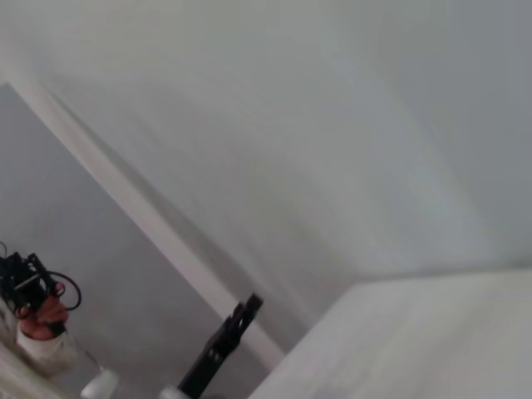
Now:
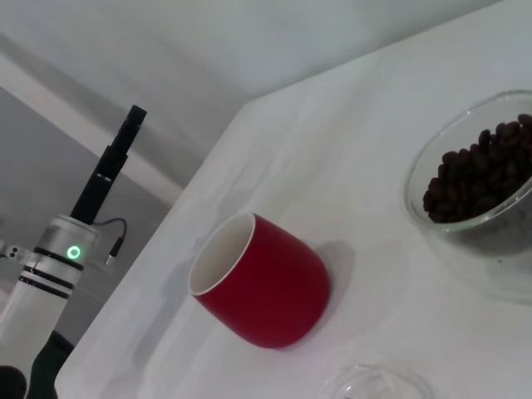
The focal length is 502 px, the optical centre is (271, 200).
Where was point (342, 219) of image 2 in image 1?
out of view
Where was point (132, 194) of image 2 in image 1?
hidden
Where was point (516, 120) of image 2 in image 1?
out of view
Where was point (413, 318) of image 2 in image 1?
out of view
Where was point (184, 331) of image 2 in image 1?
out of view
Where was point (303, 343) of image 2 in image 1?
out of view
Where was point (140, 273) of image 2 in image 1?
out of view
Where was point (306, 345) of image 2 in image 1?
out of view
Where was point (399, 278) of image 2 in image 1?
out of view
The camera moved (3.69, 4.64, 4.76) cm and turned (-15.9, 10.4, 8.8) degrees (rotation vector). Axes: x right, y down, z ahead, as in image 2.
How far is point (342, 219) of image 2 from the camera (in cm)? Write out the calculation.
Match in image 1: out of view, so can't triangulate
Estimated depth ~ 42.6 cm
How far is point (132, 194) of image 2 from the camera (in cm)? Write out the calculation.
Match in image 1: hidden, so can't triangulate
Estimated depth ~ 169.9 cm
